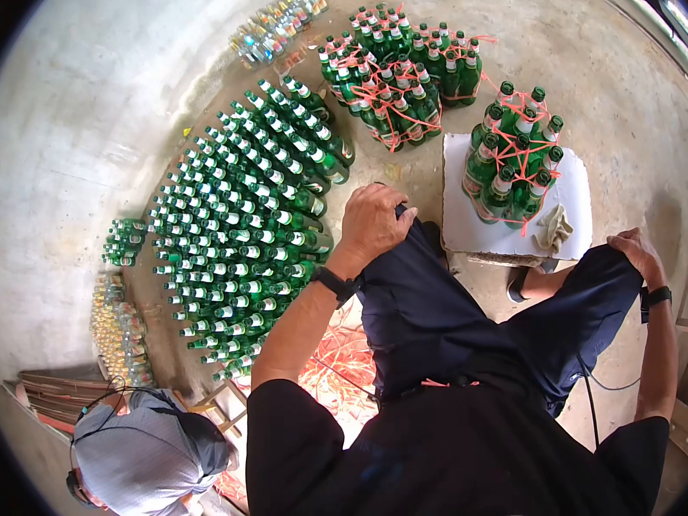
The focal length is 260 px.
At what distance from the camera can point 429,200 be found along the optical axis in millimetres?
838

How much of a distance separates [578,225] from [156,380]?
2.282 meters

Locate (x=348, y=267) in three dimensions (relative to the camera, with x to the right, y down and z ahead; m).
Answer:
(0.007, 0.014, 0.377)

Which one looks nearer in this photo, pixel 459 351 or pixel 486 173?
pixel 459 351

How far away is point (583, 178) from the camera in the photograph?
1.590ft

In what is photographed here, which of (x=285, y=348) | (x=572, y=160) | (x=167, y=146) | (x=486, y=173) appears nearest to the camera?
(x=285, y=348)

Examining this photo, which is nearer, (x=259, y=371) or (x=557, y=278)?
(x=259, y=371)

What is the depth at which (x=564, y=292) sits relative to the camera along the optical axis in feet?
1.229

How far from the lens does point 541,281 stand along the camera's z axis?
0.566 meters

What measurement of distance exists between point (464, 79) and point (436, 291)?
743 mm

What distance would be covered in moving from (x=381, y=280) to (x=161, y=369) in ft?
5.561

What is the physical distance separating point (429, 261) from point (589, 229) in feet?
1.759

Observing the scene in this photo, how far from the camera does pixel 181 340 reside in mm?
1204

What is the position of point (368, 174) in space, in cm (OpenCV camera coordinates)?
(8.7, -29.7, 90.6)

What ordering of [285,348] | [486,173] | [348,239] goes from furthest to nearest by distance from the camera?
1. [486,173]
2. [348,239]
3. [285,348]

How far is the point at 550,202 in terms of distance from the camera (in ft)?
1.743

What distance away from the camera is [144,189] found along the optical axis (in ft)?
4.146

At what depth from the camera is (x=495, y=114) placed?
0.363 metres

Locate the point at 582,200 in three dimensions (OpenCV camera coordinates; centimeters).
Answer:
(64.6, -15.2, 48.5)

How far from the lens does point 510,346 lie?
0.375 meters

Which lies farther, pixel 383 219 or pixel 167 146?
pixel 167 146

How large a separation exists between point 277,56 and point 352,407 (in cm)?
172.3

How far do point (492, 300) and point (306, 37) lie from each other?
160.5 centimetres
